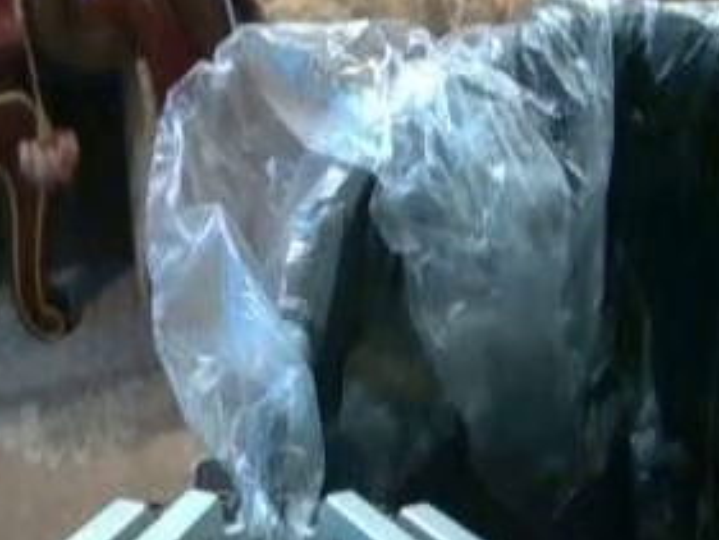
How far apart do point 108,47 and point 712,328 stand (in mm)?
1145

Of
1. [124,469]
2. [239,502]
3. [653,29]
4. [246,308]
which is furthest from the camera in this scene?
[124,469]

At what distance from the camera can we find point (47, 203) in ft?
4.61

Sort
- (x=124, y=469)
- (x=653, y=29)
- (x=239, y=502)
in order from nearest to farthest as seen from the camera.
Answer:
(x=239, y=502) → (x=653, y=29) → (x=124, y=469)

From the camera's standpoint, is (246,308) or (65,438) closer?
(246,308)

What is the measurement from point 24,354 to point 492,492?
1467 millimetres

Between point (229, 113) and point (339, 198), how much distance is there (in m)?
0.05

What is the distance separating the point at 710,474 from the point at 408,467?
9.7 cm

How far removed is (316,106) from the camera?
206 millimetres

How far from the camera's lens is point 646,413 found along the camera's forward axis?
25.7 cm

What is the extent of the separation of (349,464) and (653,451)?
101 mm

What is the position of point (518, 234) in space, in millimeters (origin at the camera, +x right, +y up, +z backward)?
(36, 7, -203)

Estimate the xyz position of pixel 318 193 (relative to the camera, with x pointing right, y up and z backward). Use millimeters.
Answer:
(-10, 13, -191)

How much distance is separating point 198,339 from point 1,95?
126.1 cm

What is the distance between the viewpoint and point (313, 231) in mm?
185

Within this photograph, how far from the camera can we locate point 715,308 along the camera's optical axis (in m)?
0.25

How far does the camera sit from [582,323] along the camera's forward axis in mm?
217

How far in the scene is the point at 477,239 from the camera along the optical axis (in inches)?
7.86

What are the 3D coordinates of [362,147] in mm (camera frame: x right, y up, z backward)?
(0, 22, -195)

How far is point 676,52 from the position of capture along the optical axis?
246 mm

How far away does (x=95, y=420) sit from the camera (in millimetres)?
1423

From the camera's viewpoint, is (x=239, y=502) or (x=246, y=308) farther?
(x=246, y=308)

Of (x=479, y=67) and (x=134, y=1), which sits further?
(x=134, y=1)
